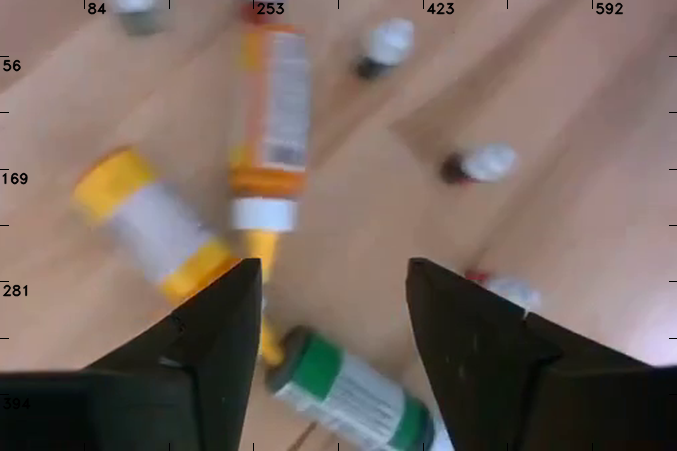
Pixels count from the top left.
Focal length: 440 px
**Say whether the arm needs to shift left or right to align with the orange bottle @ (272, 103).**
Left, as far as I can tell.

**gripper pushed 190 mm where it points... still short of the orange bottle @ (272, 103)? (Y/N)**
N

